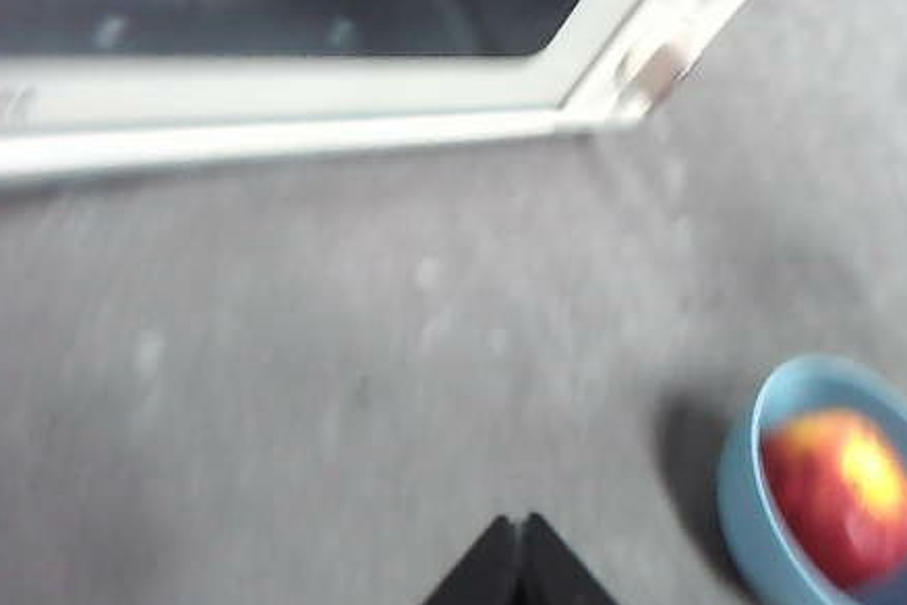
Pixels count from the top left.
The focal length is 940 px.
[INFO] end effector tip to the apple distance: 0.292 m
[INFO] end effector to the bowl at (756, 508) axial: 0.222 m
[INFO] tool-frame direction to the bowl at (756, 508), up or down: down
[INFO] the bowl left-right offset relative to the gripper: 0.094 m to the right
